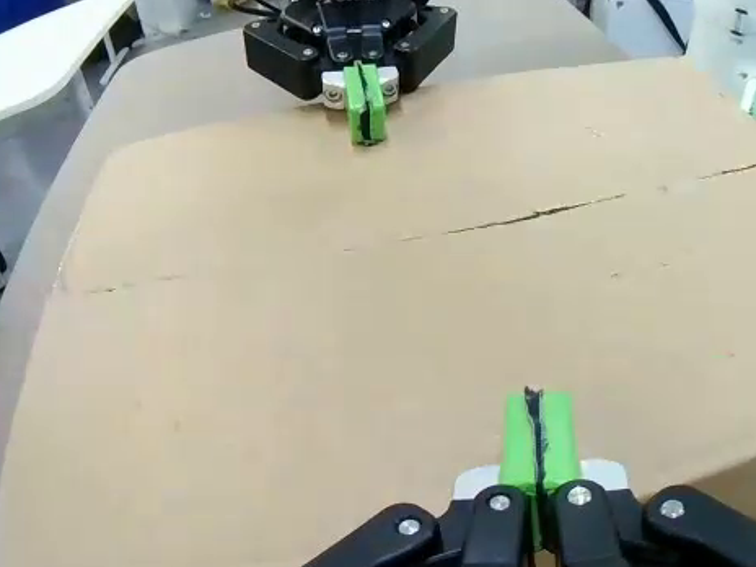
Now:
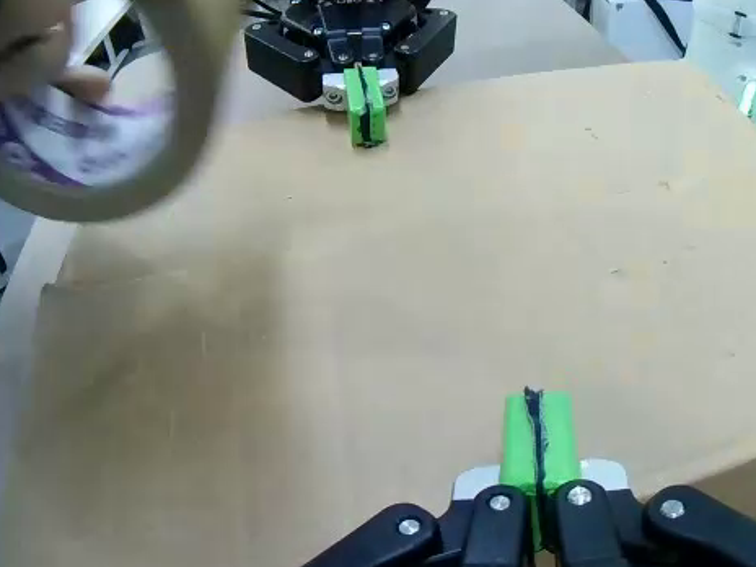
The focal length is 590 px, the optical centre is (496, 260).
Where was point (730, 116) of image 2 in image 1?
[731, 114]
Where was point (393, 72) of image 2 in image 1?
[393, 70]
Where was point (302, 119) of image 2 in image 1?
[302, 118]
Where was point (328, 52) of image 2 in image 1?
[327, 50]
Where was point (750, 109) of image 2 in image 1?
[751, 107]
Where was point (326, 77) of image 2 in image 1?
[326, 75]
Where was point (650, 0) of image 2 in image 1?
out of view
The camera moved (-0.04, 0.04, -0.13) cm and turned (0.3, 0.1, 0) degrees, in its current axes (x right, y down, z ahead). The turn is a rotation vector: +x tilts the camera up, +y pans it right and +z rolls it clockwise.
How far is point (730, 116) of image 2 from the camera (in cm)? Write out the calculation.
In image 1: (731, 114)
Lens distortion: too large to triangulate
Depth by eye ≈ 29.9 cm
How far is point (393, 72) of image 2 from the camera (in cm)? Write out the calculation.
In image 1: (393, 70)
Lens distortion: too large to triangulate
Depth by eye ≈ 29.8 cm
